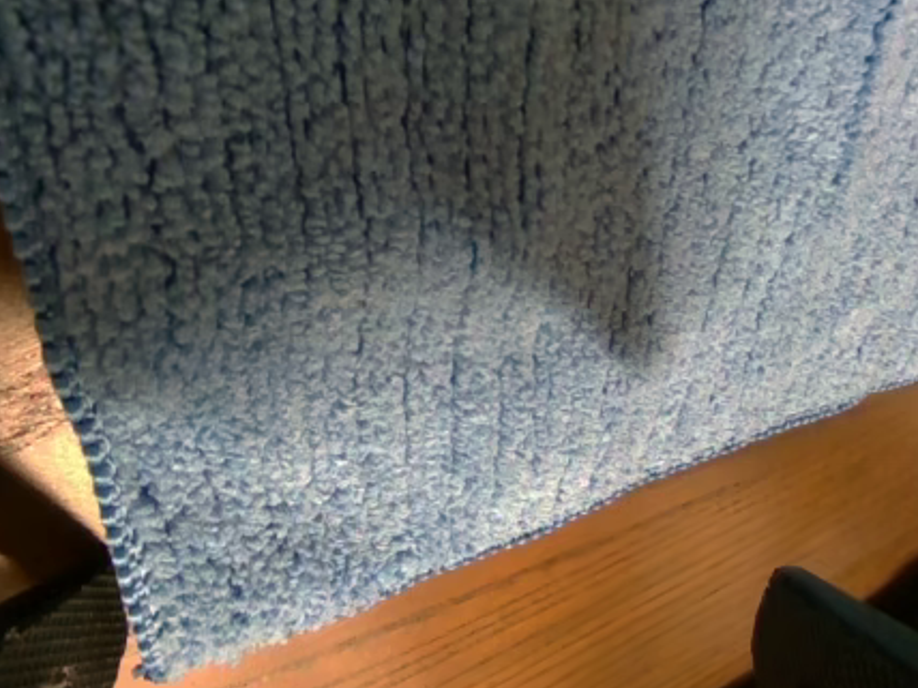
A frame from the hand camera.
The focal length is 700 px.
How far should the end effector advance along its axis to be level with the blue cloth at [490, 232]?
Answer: 1.6 cm
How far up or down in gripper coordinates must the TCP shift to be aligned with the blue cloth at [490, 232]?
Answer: up by 4.7 cm
